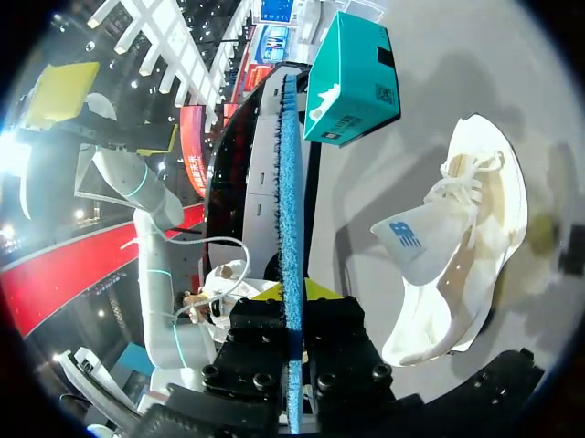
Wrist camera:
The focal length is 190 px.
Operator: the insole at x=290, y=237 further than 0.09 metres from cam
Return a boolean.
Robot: False
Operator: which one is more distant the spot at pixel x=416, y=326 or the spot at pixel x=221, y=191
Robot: The spot at pixel x=221, y=191
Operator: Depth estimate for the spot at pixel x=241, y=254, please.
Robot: 2.68 metres
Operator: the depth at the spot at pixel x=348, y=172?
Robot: 0.60 metres
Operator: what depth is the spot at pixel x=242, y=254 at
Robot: 2.68 metres
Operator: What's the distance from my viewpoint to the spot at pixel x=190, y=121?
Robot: 4.96 metres
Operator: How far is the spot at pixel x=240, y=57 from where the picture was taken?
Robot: 5.20 metres
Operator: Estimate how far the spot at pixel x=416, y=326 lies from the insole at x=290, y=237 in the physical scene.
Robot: 0.21 metres
